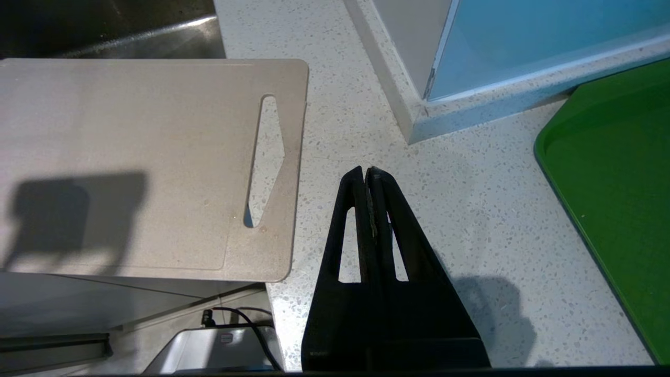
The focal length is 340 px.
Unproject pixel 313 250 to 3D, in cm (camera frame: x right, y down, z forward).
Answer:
(-2.3, 6.0, 33.7)

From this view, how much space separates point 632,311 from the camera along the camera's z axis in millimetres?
299

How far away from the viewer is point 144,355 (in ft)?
3.449

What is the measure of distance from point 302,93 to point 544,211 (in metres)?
0.295

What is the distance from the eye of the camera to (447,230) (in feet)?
1.109

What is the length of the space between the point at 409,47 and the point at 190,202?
0.895 ft

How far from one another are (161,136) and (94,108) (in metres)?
0.100

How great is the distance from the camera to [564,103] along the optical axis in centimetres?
38.7

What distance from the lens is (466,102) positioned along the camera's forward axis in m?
0.338

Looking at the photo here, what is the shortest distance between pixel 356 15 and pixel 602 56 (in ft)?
0.898

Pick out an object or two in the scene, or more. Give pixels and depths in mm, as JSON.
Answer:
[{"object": "cutting board", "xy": [130, 156], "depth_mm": 382}, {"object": "green tray", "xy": [617, 183], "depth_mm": 353}]

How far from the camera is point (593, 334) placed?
30.0 centimetres

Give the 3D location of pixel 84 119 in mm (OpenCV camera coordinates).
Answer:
(-303, -85, 401)

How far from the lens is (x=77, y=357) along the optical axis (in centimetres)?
96.5

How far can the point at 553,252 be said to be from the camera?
0.328 m

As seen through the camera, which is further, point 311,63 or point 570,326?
point 311,63
